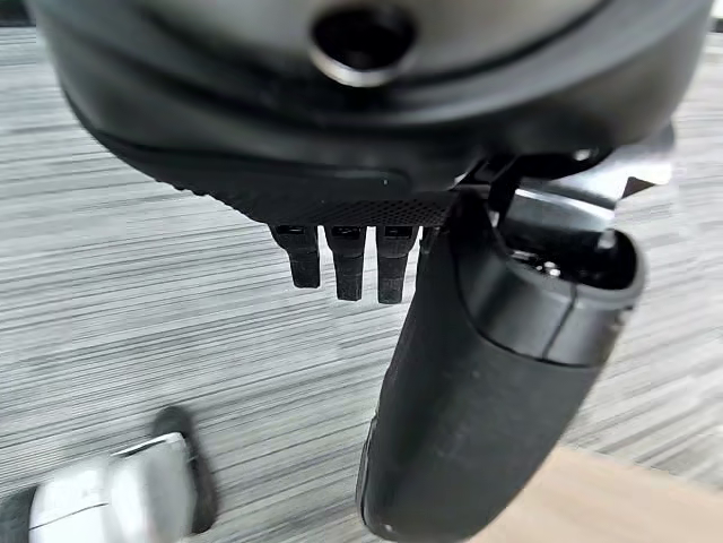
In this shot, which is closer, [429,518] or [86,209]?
[429,518]

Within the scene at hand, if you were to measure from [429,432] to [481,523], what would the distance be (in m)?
0.028

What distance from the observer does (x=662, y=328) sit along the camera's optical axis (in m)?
0.760

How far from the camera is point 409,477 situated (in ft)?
0.253

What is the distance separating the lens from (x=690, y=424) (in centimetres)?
74.2

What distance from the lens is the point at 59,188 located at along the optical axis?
512 millimetres

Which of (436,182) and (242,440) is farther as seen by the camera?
(242,440)

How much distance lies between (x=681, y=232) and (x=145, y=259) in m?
1.120

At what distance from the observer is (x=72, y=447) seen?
0.477 m

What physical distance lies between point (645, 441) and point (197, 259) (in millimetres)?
937

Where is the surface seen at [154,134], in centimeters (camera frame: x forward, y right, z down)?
(5.2, -3.4, -2.3)

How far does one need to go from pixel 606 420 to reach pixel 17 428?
3.260ft

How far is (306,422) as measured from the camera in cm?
55.9

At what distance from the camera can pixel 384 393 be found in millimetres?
89

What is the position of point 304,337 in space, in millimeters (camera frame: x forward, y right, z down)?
(574, -123, 89)

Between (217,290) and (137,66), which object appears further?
(217,290)

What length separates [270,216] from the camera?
0.288 feet
